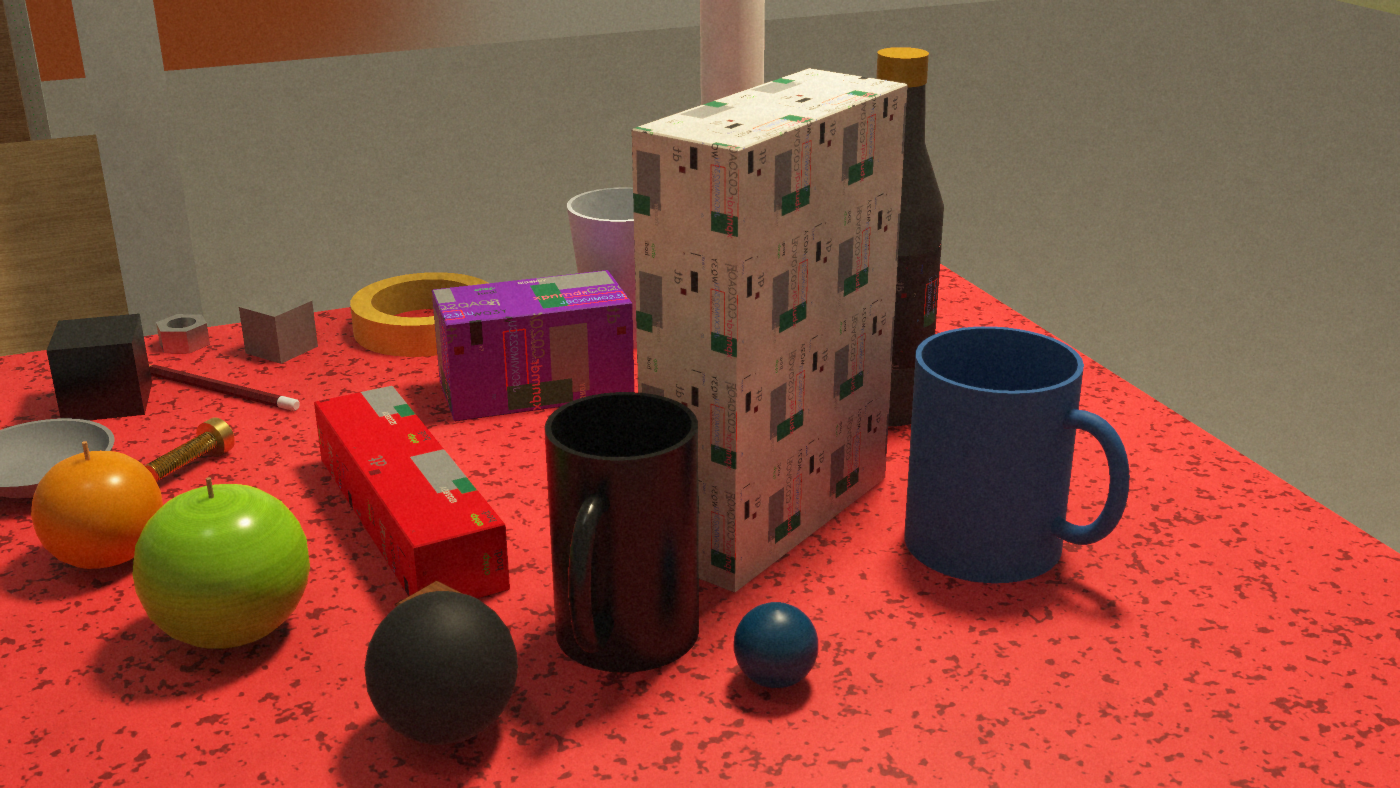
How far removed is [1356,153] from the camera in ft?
13.300

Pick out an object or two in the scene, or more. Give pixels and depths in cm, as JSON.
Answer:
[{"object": "box", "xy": [772, 301], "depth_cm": 72.2}]

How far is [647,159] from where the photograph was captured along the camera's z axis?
69.9 centimetres

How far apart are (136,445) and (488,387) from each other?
221 mm

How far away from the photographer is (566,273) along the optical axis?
3234 mm

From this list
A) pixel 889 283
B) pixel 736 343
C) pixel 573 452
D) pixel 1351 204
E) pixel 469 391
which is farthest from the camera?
pixel 1351 204

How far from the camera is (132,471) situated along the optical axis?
2.553ft

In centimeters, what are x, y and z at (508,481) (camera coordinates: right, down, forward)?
(-11.4, 5.2, 87.6)

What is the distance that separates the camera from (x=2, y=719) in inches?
26.52

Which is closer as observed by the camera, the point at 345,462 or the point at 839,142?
the point at 839,142

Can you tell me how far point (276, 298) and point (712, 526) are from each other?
44.4 cm

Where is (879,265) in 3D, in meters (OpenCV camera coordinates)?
(0.098, -0.070, 0.803)

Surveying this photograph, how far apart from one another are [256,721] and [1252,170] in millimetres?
3720

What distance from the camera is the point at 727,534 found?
0.754 meters

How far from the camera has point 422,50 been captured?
528.8 cm

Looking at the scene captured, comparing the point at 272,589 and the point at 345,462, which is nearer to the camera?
the point at 272,589

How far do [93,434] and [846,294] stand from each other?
0.471 m

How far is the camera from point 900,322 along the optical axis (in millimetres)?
910
